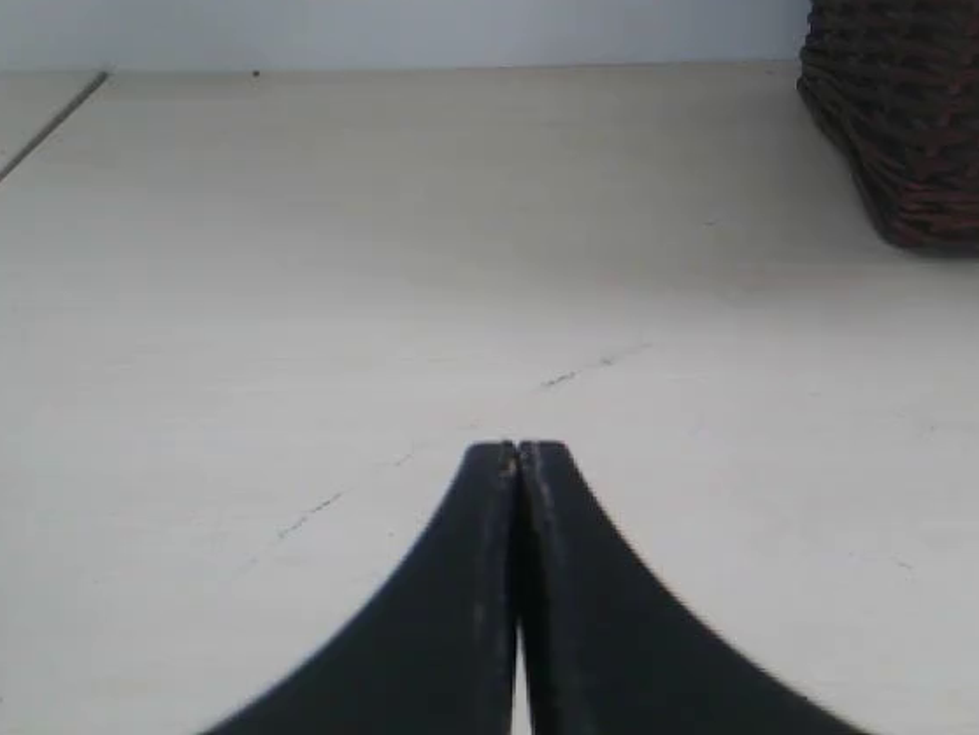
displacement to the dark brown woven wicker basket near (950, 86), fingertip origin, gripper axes To get to the dark brown woven wicker basket near (950, 86): 8 inches to the right, 0 inches up and 12 inches forward.
